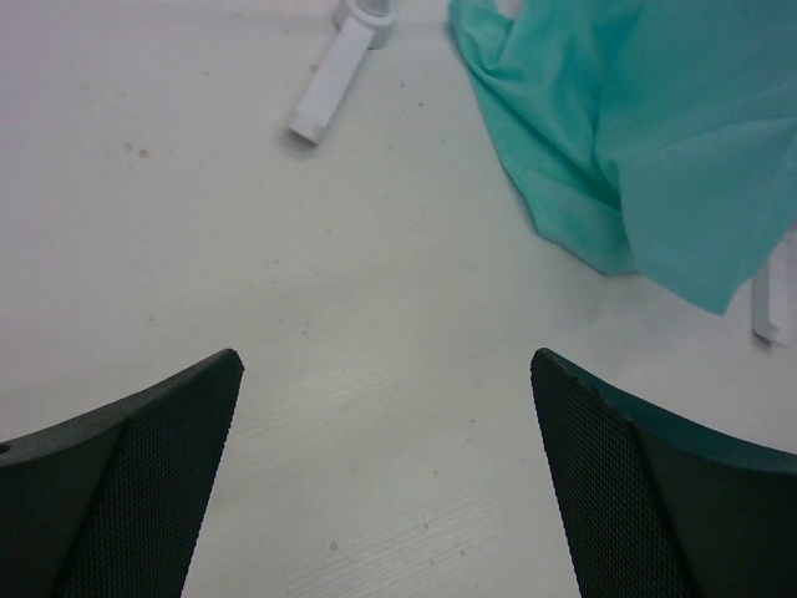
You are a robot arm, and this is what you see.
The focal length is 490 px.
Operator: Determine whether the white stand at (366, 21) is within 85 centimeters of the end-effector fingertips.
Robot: yes
